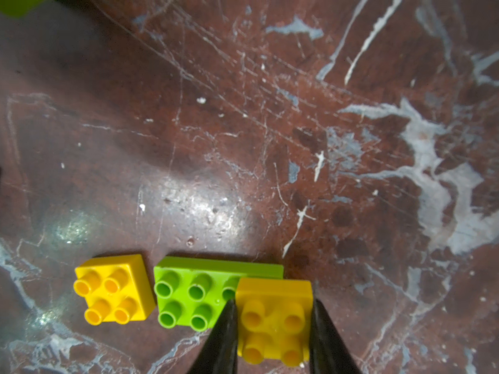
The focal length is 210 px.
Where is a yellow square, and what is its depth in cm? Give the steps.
Position in the image: (113, 285)
Edge pixels: (82, 296), (149, 282)
Apparent size = √((149 - 82)² + (296 - 282)²) = 68 px
Real size ≈ 3.5 cm
Distance from the camera = focal length × real size / apparent size = 210 × 3.5 / 68 = 10.8 cm
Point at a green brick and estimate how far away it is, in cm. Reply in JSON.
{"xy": [196, 283], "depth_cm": 9.8}
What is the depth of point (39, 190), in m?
0.111
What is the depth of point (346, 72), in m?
0.084
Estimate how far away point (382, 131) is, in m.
0.088
